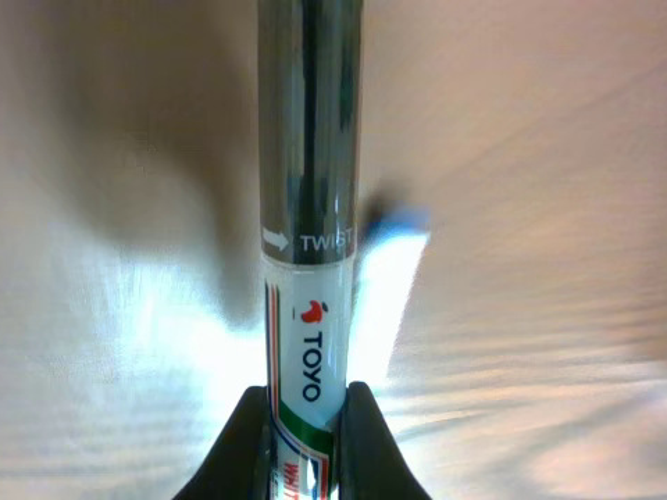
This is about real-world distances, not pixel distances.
measured distance pixel 167,172 to pixel 241,250	3.4 cm
camera-to-pixel 241,250 distance	14.9 cm
camera-to-pixel 32,57 distance	11.7 cm
pixel 99,96 depth from viewpoint	12.4 cm
pixel 167,172 depth value	13.6 cm
measured depth of pixel 532,372	20.4 cm
3D dist pixel 245,231 to pixel 532,372	14.2 cm
depth to pixel 368,229	16.1 cm
